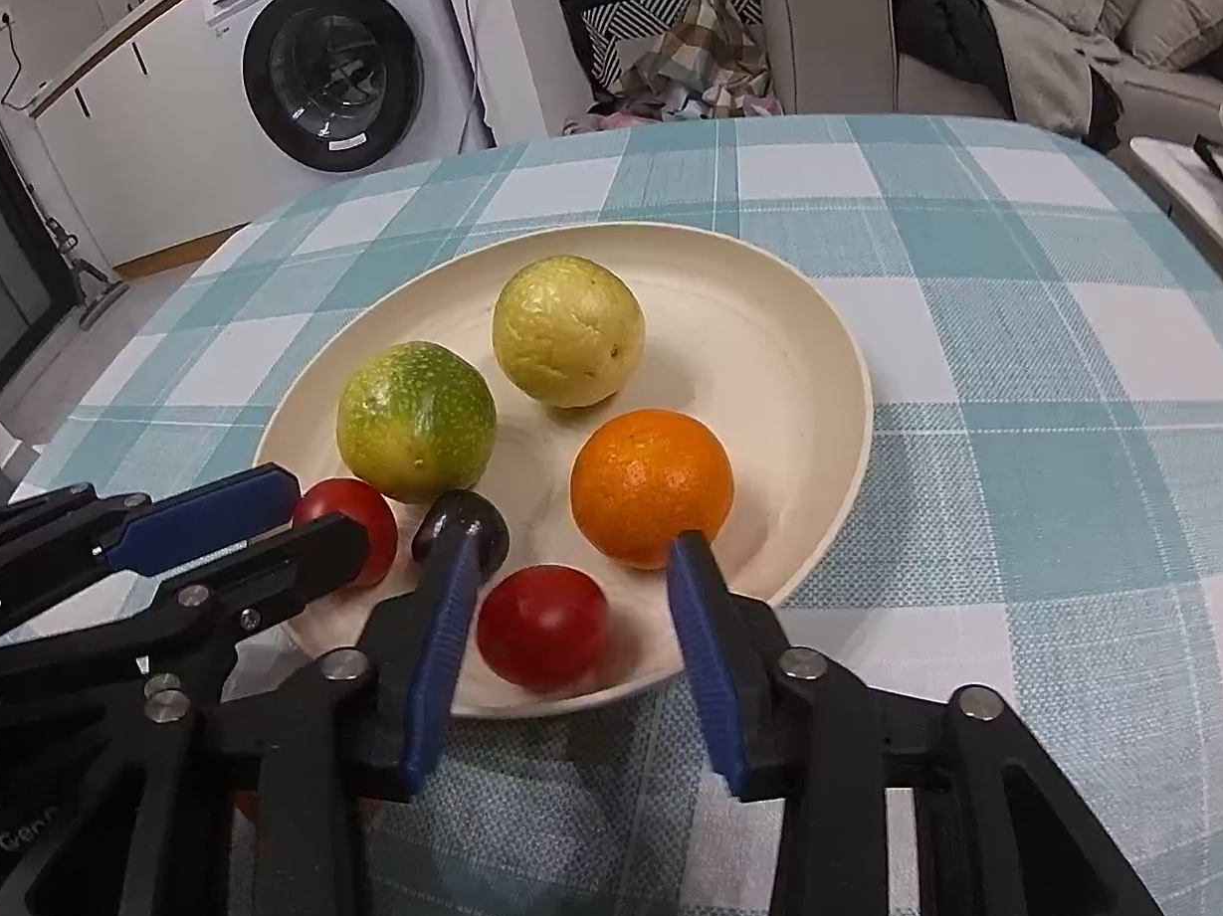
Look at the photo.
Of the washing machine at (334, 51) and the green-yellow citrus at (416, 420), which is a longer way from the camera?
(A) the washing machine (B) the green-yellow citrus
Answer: (A)
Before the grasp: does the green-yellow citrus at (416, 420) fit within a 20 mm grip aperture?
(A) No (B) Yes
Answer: (A)
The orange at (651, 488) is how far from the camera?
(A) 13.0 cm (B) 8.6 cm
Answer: (A)
